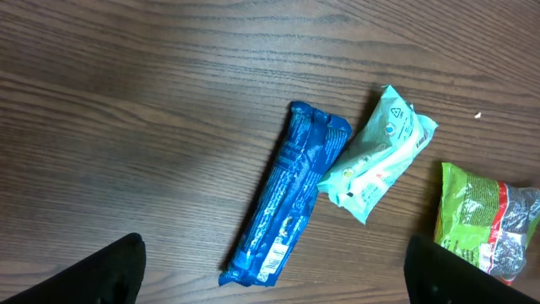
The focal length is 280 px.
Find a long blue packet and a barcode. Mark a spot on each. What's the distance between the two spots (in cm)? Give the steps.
Long blue packet: pixel (319, 130), depth ≈ 24.5 cm
Barcode: pixel (278, 250), depth ≈ 27.0 cm
Offset across the image ≈ 12.1 cm
Depth offset = 27.0 - 24.5 = 2.5 cm
Straight-line distance = sqrt(offset across the image^2 + depth offset^2) = sqrt(12.1^2 + 2.5^2) = 12.4 cm
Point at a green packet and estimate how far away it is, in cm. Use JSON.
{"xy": [488, 218], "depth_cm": 30.8}
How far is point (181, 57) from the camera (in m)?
0.220
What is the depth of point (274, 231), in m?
0.262
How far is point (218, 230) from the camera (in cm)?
27.5
